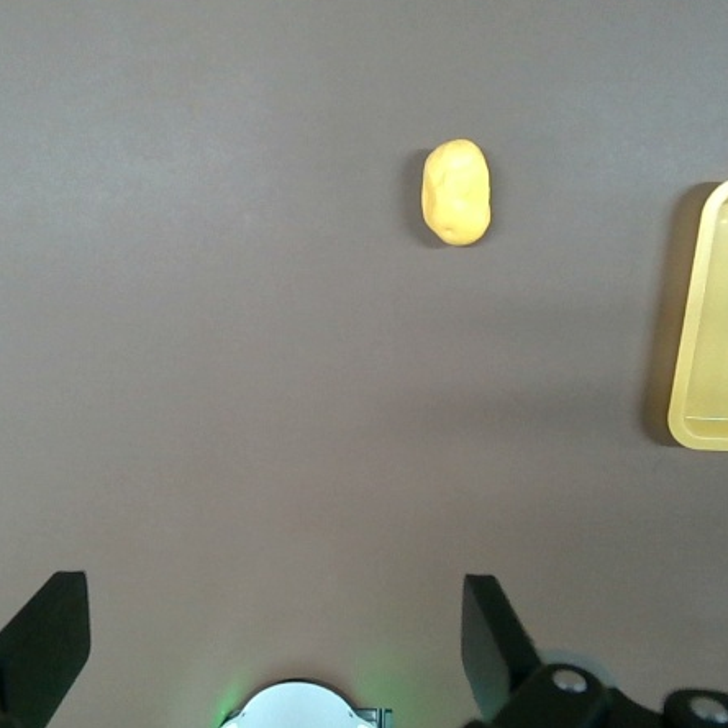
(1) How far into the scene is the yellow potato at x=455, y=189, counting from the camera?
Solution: About 0.553 meters
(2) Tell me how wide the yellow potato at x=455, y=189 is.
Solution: About 0.059 meters
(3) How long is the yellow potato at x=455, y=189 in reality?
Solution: About 0.090 meters
